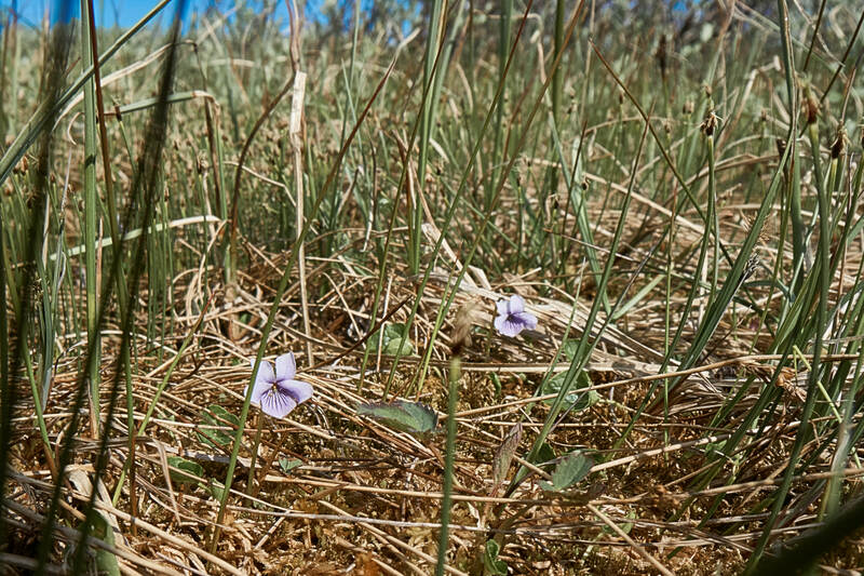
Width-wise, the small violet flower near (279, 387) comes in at 16 millimetres.
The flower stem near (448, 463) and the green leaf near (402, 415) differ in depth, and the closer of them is the flower stem.
